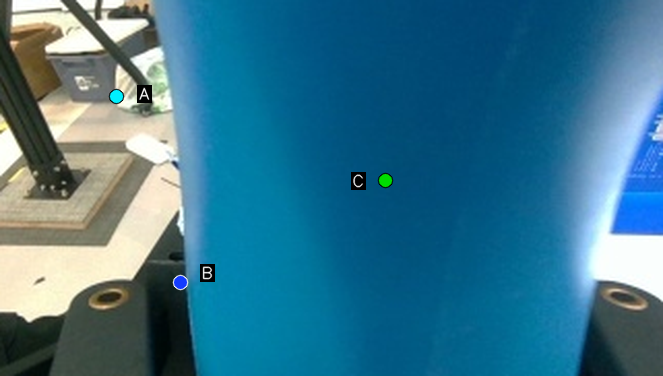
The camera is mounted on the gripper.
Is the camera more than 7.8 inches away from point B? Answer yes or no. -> No.
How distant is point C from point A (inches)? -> 98 inches.
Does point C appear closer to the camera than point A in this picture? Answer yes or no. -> Yes.
